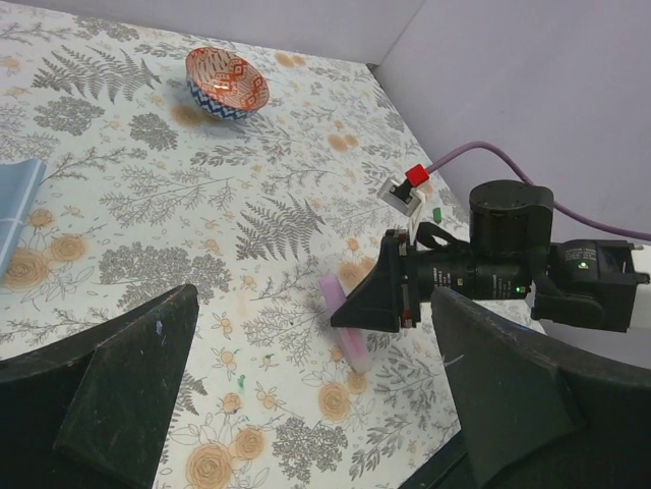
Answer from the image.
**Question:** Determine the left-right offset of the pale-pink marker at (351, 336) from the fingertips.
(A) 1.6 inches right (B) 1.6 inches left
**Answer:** A

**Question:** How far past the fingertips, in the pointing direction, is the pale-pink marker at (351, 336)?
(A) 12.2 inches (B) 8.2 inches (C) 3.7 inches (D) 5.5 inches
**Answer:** D

